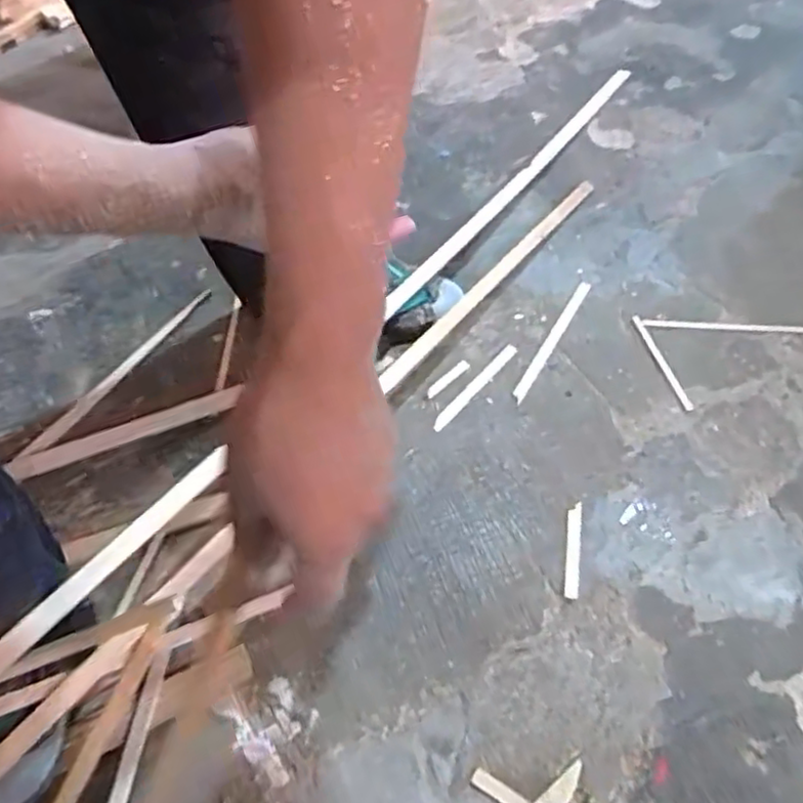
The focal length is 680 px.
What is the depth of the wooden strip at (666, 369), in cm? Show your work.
Edge pixels: (634, 315), (690, 411)
True span ≈ 12.8 cm
Apparent span = sqrt((690 - 634)^2 + (411 - 315)^2) = 111 px
Depth = focal length * true span / apparent span = 680 * 12.8 / 111 = 78.4 cm
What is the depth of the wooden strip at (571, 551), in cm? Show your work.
Edge pixels: (576, 504), (570, 600)
True span ≈ 9.2 cm
Apparent span = sqrt((576 - 570)^2 + (600 - 504)^2) = 96 px
Depth = focal length * true span / apparent span = 680 * 9.2 / 96 = 65.2 cm
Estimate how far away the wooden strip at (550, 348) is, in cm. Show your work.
Edge pixels: (587, 282), (515, 400)
True span ≈ 16.4 cm
Apparent span = sqrt((587 - 515)^2 + (400 - 282)^2) = 138 px
Depth = focal length * true span / apparent span = 680 * 16.4 / 138 = 80.8 cm
